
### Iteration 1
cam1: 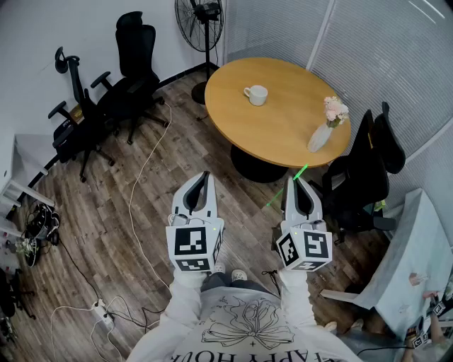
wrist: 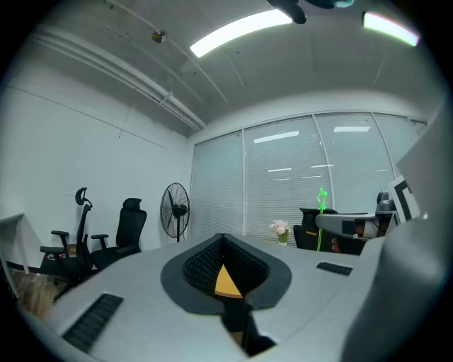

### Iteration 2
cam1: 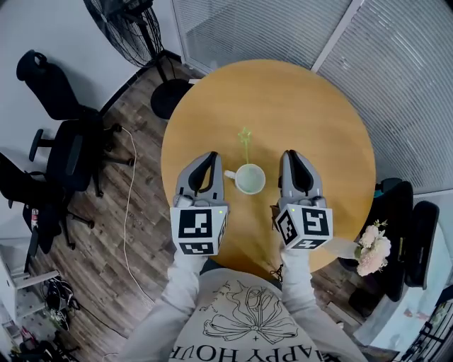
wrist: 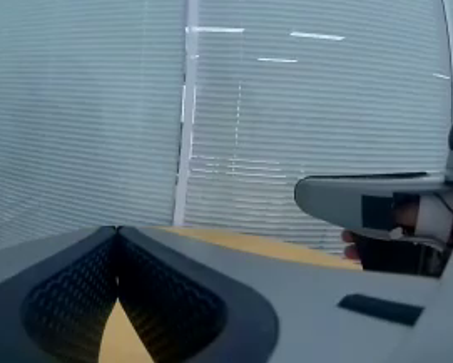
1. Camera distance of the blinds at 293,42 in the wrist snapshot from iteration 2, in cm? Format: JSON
{"estimate_cm": 85}
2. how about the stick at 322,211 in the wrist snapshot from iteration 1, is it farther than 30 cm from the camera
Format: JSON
{"estimate": false}
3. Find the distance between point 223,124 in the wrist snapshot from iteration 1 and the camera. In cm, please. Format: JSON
{"estimate_cm": 197}
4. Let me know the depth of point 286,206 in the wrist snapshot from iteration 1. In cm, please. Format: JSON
{"estimate_cm": 123}
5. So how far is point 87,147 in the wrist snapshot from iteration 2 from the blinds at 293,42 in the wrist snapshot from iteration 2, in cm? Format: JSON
{"estimate_cm": 85}
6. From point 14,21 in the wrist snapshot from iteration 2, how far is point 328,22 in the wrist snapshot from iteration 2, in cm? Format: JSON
{"estimate_cm": 129}
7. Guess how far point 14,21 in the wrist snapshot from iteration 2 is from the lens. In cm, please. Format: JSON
{"estimate_cm": 64}
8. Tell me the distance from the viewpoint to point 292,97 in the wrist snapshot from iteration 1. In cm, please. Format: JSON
{"estimate_cm": 138}
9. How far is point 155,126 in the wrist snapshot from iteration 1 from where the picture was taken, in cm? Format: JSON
{"estimate_cm": 173}
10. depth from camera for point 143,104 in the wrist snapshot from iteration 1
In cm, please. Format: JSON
{"estimate_cm": 148}
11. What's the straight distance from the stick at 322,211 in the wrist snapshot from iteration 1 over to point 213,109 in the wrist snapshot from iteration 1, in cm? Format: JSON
{"estimate_cm": 274}
